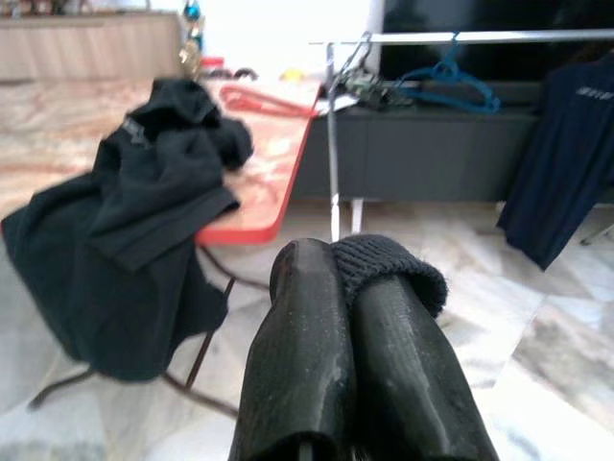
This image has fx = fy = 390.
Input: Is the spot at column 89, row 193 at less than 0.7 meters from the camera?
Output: Yep.
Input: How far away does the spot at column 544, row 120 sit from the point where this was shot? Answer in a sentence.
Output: The spot at column 544, row 120 sits 1.232 meters from the camera.
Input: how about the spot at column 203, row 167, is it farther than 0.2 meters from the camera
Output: Yep.
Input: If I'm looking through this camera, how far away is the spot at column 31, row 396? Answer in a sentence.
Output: The z-distance from the camera to the spot at column 31, row 396 is 1.005 meters.
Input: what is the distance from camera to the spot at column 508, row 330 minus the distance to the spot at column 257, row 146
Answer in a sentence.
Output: Along the depth axis, the spot at column 508, row 330 lies beyond the spot at column 257, row 146 by 0.630 meters.
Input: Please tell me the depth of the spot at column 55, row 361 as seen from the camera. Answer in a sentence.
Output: From the viewpoint of this photo, the spot at column 55, row 361 is 1.101 meters away.
